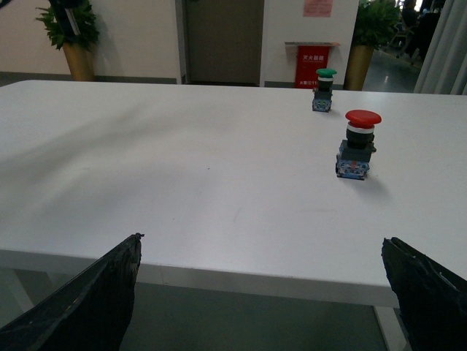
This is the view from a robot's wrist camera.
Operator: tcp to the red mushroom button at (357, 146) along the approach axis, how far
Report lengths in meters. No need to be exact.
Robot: Roughly 0.22 m ahead of the tips.
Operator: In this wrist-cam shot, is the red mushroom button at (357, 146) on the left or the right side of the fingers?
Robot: It's right for the red mushroom button at (357, 146).
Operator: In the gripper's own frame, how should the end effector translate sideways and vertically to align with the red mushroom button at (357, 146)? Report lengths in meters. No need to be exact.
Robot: You'd move 0.13 m to the right and 0.06 m down.
